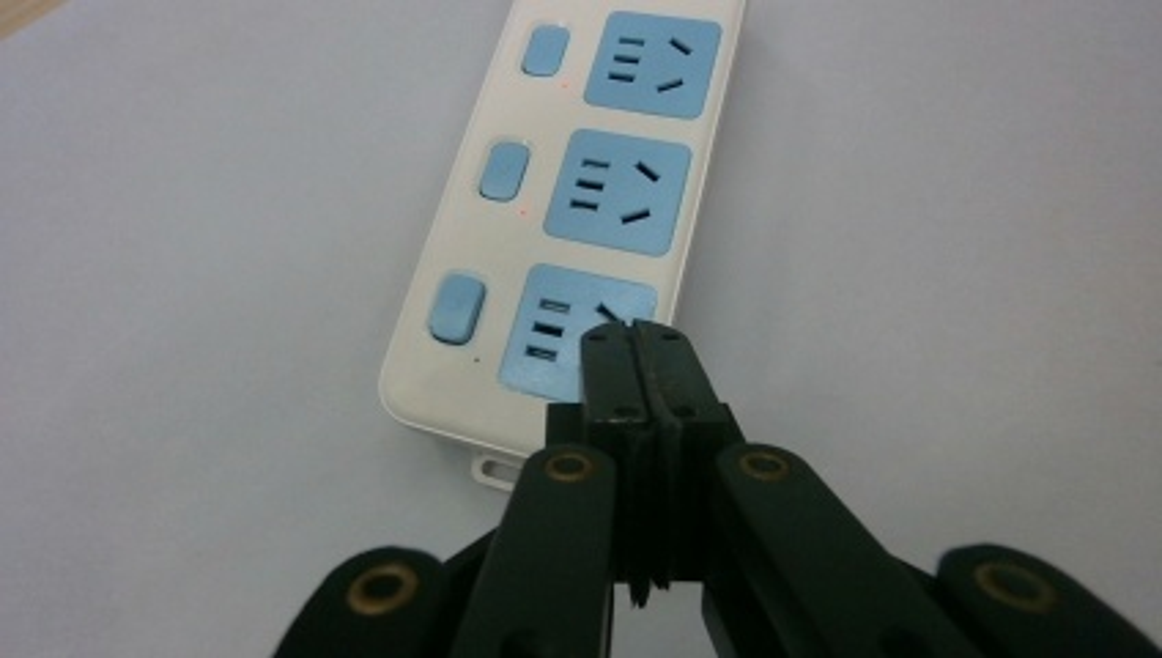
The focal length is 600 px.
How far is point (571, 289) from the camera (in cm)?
15.5
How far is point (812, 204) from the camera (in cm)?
18.6
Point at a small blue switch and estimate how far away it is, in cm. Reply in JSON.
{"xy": [549, 34], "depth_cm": 18.0}
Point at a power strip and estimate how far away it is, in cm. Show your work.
Position in the image: (565, 215)
Opposite edges: (447, 181), (682, 265)
Size in the image = √((682 - 447)² + (265 - 181)²) = 250 px
Real size ≈ 7.1 cm
Distance from the camera = focal length · real size / size in the image = 600 · 7.1 / 250 = 17.0 cm
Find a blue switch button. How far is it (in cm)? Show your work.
Position in the image: (459, 305)
Opposite edges: (445, 342), (468, 274)
Size in the image = √((468 - 445)² + (342 - 274)²) = 72 px
Real size ≈ 1.9 cm
Distance from the camera = focal length · real size / size in the image = 600 · 1.9 / 72 = 15.8 cm
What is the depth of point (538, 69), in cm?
17.7
